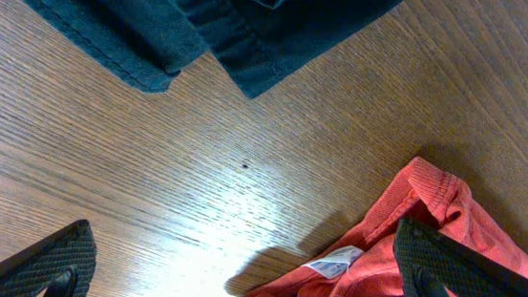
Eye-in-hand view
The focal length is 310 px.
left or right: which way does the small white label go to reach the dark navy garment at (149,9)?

left

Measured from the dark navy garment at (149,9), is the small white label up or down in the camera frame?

down

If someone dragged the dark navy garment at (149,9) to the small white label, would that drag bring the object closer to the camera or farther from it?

farther

